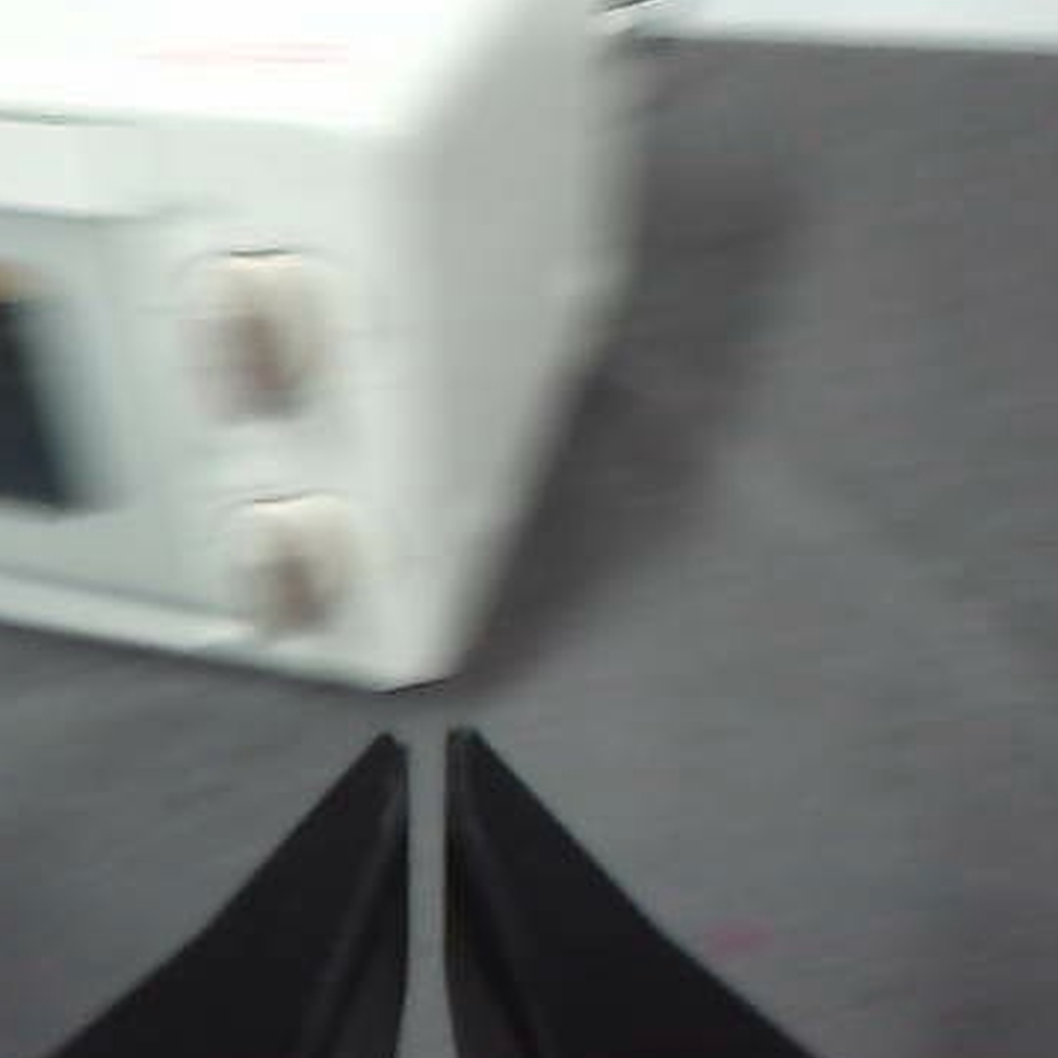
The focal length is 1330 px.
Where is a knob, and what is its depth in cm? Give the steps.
Location: (294, 542)
Edges: (291, 497), (291, 630)
Span in the image = 630 - 497 = 133 px
Actual span ~ 3.5 cm
Depth = focal length * actual span / span in the image = 1330 * 3.5 / 133 = 35.0 cm
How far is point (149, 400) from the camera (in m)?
0.336
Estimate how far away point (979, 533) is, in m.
0.443
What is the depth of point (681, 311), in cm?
55.3
